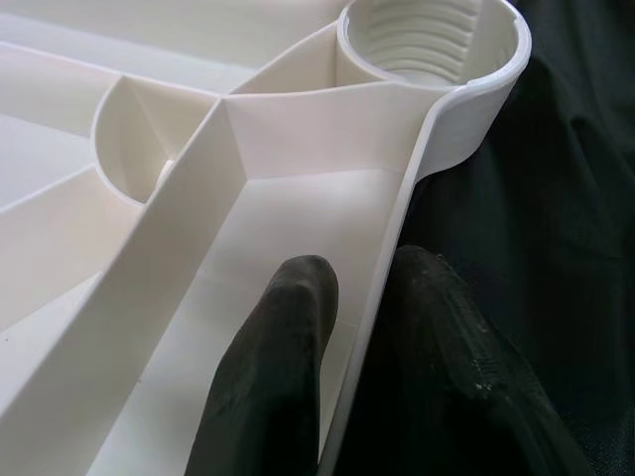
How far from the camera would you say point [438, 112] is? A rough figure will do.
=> 11 centimeters
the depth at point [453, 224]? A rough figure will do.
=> 14 centimeters
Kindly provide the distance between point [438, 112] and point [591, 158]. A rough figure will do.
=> 7 centimeters
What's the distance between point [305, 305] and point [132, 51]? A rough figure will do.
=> 16 centimeters
